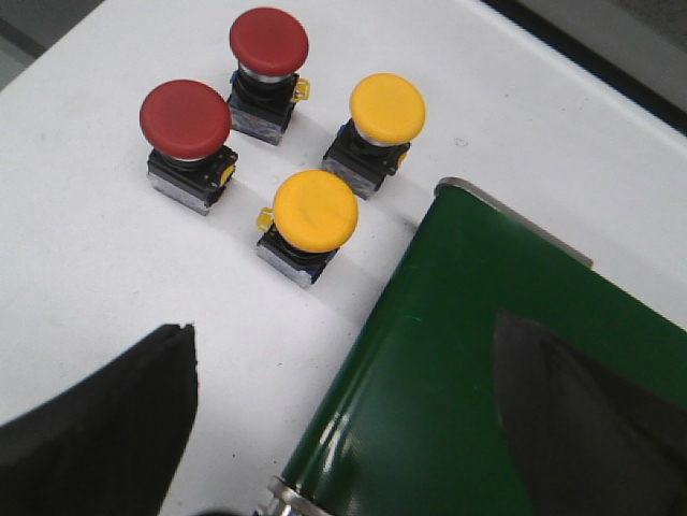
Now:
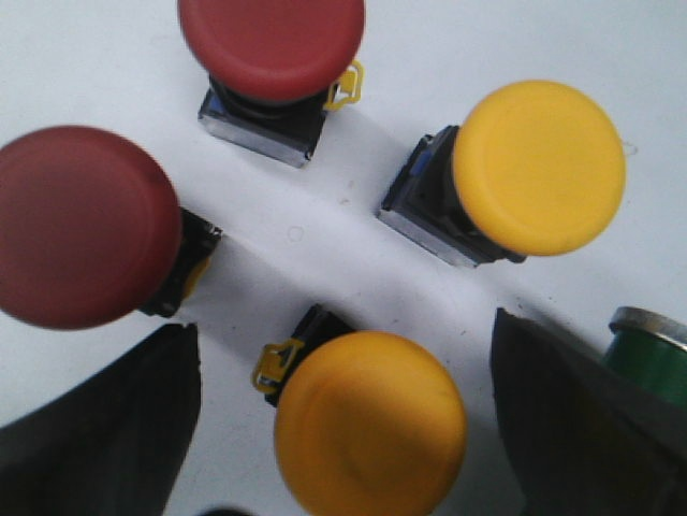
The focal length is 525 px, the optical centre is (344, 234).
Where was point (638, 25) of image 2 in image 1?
[465, 79]
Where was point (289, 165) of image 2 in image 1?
[272, 143]
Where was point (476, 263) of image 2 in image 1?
[375, 187]
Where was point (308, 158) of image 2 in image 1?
[282, 134]
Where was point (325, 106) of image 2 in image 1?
[291, 100]
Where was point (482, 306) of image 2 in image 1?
[384, 222]
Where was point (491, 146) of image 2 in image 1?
[364, 96]
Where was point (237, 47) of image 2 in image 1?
[254, 55]
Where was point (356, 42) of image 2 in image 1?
[305, 54]
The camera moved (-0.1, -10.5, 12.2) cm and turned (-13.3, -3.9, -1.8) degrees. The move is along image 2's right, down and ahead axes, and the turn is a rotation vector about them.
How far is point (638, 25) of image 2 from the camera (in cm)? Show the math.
Same point in image 1: (465, 79)
Lens distortion: small
Without the rotation = (465, 79) rotated by (13.3, 3.9, 1.8) degrees = (526, -66)
Disparity in x = 526 - 638 = -112 px
Pixels from centre = 526 - 344 = 182 px
Depth = (focal length * move right - pixels from centre * move ahead) / disparity = (525 * (-0.1) - 182 * 12.2) / (-112) = (-52.5 - 2220.4) / (-112) = -2272.9 / (-112) = 20.3 cm
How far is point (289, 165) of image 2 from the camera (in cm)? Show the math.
Same point in image 1: (272, 143)
Lens distortion: small
Without the rotation = (272, 143) rotated by (13.3, 3.9, 1.8) degrees = (310, 9)
Disparity in y = 9 - 165 = -156 px
Pixels from centre = 9 - 234 = -225 px
Depth = (focal length * move down - pixels from centre * move ahead) / disparity = (525 * (-10.5) - (-225) * 12.2) / (-156) = (-5512.5 - (-2745)) / (-156) = -2767.5 / (-156) = 17.7 cm
